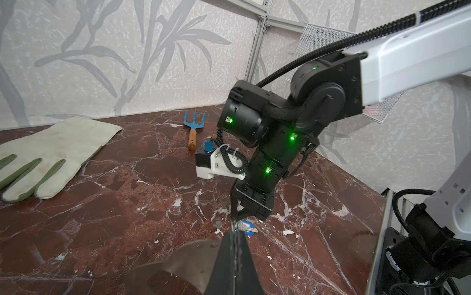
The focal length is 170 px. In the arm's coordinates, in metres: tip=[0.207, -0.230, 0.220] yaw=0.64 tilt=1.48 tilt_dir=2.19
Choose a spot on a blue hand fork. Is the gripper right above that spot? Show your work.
Blue hand fork: pixel (192, 139)
Spot straight below the gripper: below the image
Offset right in the image ≈ -0.086 m
Offset up in the image ≈ 0.374 m
Image right, in the arm's axes = (cos(yaw), sin(yaw)) = (cos(0.64), sin(0.64)) = (0.802, 0.597)
Image up, in the arm's axes = (-sin(yaw), cos(yaw)) = (-0.597, 0.802)
Move = offset right * image right + offset up * image up = -0.086 * (0.802, 0.597) + 0.374 * (-0.597, 0.802) = (-0.292, 0.249) m
New position = tip + move = (0.207, -0.230) + (-0.292, 0.249) = (-0.085, 0.019) m
Distance to move = sqrt((-0.292)^2 + 0.249^2) = 0.384 m
Lined up (within 0.02 m)? 0.384 >= 0.02, so no
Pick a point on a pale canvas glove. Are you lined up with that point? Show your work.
Pale canvas glove: pixel (41, 159)
Spot straight below the gripper: below the image
Offset right in the image ≈ -0.345 m
Offset up in the image ≈ 0.208 m
Image right, in the arm's axes = (cos(yaw), sin(yaw)) = (cos(0.64), sin(0.64)) = (0.802, 0.597)
Image up, in the arm's axes = (-sin(yaw), cos(yaw)) = (-0.597, 0.802)
Move = offset right * image right + offset up * image up = -0.345 * (0.802, 0.597) + 0.208 * (-0.597, 0.802) = (-0.401, -0.039) m
New position = tip + move = (0.207, -0.230) + (-0.401, -0.039) = (-0.194, -0.269) m
Distance to move = sqrt((-0.401)^2 + (-0.039)^2) = 0.403 m
Lined up (within 0.02 m)? 0.403 >= 0.02, so no
